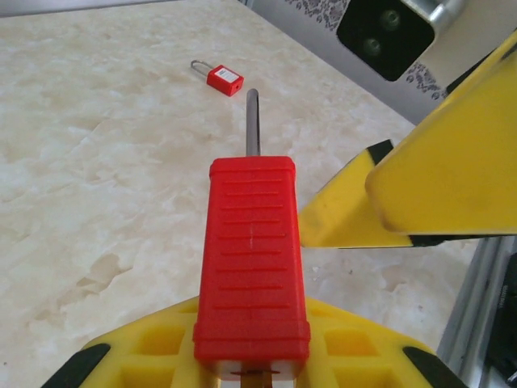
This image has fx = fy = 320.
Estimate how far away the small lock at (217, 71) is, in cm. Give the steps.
True span ≈ 4.1 cm
Endpoints: (210, 86), (222, 64)
Span in the image = √((222 − 210)² + (86 − 64)²) = 25 px
Depth = focal length × true span / span in the image = 320 × 4.1 / 25 = 52.5 cm
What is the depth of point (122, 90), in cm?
43.2
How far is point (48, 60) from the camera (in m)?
0.428
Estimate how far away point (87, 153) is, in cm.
35.3
